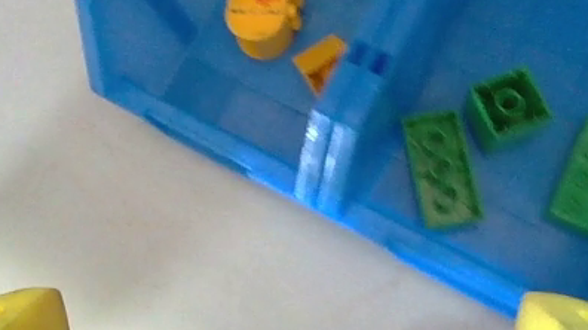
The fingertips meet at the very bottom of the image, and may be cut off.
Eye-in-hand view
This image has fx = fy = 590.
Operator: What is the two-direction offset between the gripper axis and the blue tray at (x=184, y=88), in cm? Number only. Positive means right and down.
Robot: -7.1, 9.0
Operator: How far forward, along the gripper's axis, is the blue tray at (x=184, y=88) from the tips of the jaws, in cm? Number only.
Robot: 28.6
